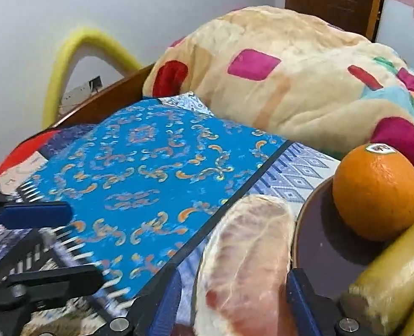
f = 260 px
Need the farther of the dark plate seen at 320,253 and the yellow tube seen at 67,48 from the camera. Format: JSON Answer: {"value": "yellow tube"}
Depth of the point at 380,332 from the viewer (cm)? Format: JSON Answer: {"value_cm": 8.1}
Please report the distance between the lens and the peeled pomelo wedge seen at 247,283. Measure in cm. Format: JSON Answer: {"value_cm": 12.3}
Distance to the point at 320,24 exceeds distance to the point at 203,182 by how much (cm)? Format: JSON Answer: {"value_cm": 52.8}
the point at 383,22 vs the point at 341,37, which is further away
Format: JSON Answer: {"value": "point at 383,22"}
